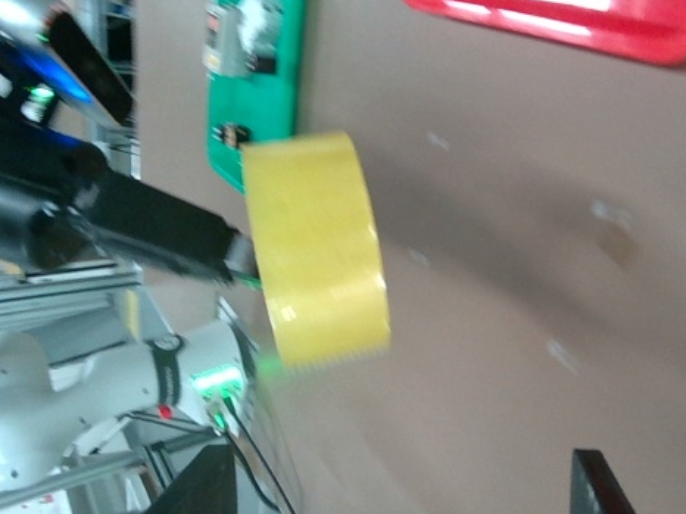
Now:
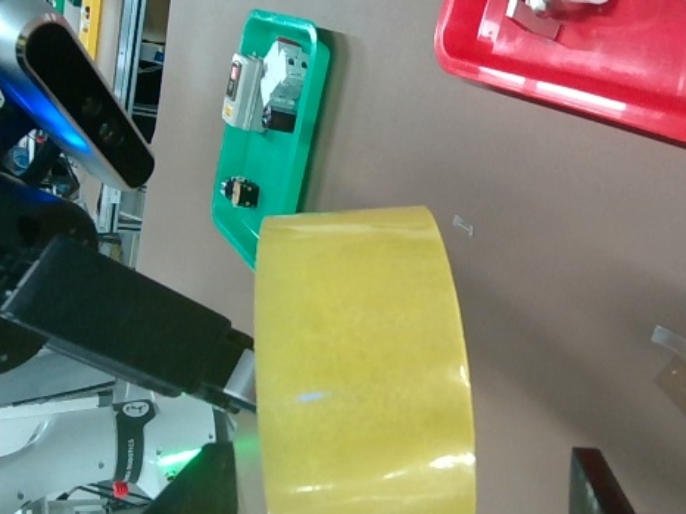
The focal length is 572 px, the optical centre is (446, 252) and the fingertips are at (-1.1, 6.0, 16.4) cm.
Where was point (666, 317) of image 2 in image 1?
[602, 193]
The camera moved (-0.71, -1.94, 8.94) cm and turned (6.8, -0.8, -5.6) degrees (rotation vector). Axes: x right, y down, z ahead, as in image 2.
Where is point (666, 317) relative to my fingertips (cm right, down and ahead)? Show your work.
In image 1: (602, 193)
Lens distortion: small
With the camera's turn undone = (602, 193) rotated by (-6.8, 0.8, 5.6) degrees = (612, 277)
Shift in x = 612 − 666 = -54 px
Pixels from centre = 612 − 446 = 166 px
Depth = (focal length × move right − pixels from centre × move ahead) ÷ shift = (572 × (-0.71) − 166 × 8.94) ÷ (-54) = (-406.12 − 1484.04) ÷ (-54) = -1890.16 ÷ (-54) = 35.0 cm
Right of the camera = (x − centre x) × depth ÷ focal length = (666 − 446) × 35.0 ÷ 572 = 13.5 cm
Down from the camera = (y − centre y) × depth ÷ focal length = (317 − 252) × 35.0 ÷ 572 = 4.0 cm
Offset = (right, down, depth) − fingertips = (13.5, 4.0, 35.0) − (-1.1, 6.0, 16.4) = (14.6, -2.0, 18.6) cm
Between the fingers? no
